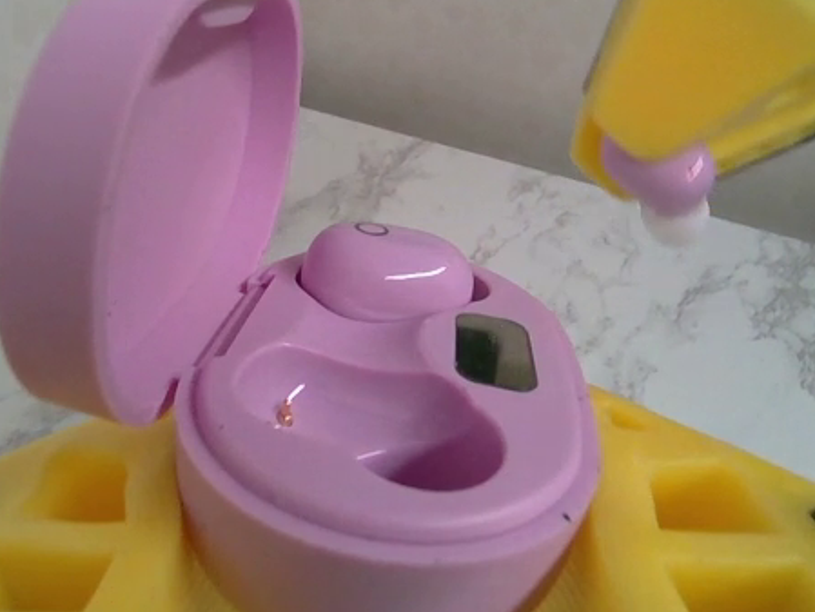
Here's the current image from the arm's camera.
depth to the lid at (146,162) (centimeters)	6.9
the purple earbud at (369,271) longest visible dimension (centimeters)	2.1
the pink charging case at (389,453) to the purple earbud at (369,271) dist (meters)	0.022
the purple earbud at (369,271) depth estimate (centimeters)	8.0
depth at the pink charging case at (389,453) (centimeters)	6.3
